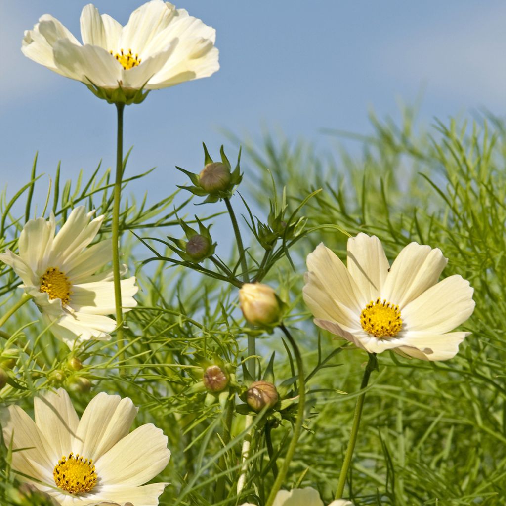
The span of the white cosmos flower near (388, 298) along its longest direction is 67 millimetres.
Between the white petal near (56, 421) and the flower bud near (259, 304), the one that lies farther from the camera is the white petal.
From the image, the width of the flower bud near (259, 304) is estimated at 16 millimetres.
